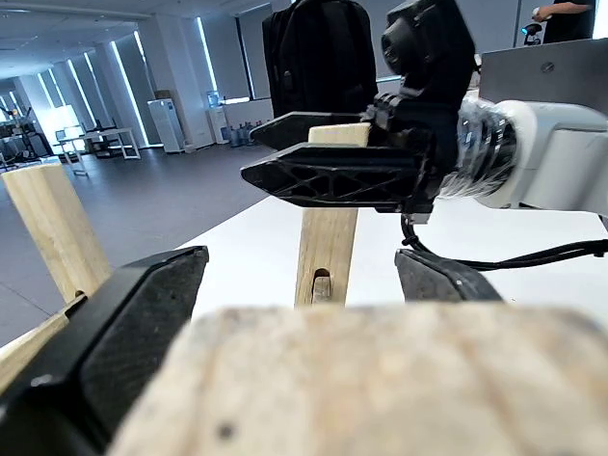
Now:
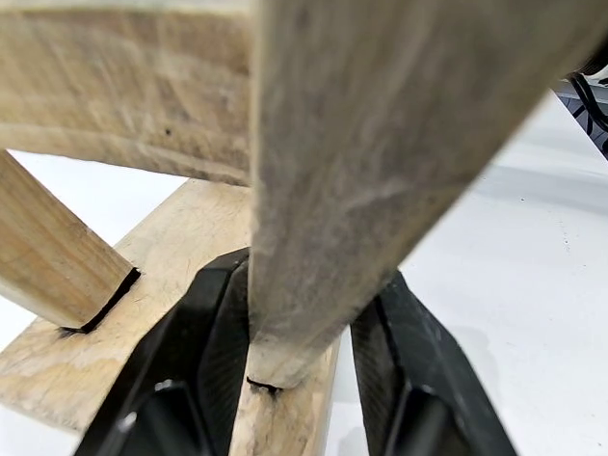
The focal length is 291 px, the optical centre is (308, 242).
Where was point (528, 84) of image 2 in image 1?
moved
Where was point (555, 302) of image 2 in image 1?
out of view
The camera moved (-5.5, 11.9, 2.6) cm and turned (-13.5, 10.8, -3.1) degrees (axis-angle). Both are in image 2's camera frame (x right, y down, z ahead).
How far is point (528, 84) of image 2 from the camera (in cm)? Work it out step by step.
In image 1: it moved, so can't triangulate
Depth by eye ~ 3.1 cm
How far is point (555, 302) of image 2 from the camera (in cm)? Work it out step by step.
In image 1: out of view, so can't triangulate
Depth by eye ~ 17.8 cm
